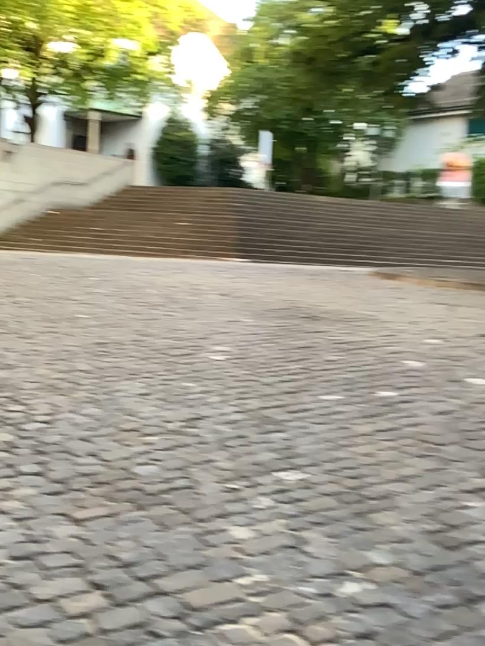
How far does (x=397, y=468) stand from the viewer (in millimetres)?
4657

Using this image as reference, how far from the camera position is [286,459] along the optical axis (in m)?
4.70

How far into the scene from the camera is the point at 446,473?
4.63 m

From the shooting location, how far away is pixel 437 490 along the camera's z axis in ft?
14.4

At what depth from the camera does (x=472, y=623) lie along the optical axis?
315cm

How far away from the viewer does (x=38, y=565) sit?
129 inches

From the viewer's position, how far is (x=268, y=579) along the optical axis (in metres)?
3.35

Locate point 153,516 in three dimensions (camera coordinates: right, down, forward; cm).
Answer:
(-36, 79, 383)

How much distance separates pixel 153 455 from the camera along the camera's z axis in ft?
15.2

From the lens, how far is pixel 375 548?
3.70m
